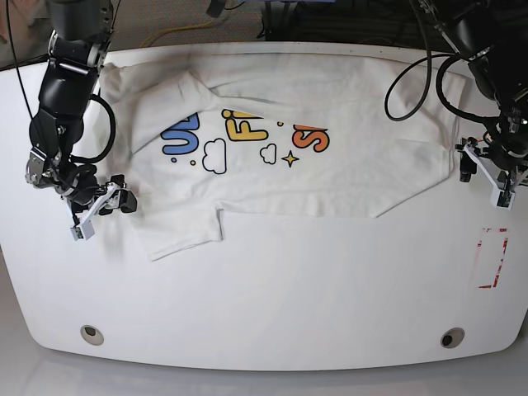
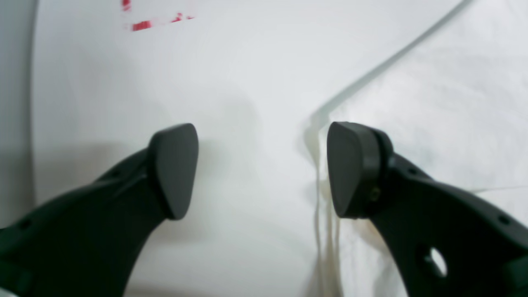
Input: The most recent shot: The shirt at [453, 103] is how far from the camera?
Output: 17.1 centimeters
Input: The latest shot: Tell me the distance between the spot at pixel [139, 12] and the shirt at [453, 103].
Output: 31.8 centimeters
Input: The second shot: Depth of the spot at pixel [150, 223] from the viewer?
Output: 8.1 centimeters
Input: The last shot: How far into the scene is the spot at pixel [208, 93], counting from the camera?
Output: 22.0 centimeters
